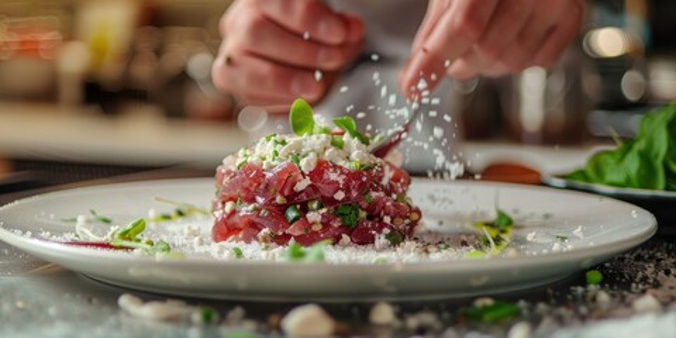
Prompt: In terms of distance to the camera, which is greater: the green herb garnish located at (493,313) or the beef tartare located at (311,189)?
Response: The more distant is the beef tartare.

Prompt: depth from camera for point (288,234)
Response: Looks like 66.7 centimeters.

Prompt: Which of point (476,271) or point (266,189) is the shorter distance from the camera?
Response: That would be point (476,271).

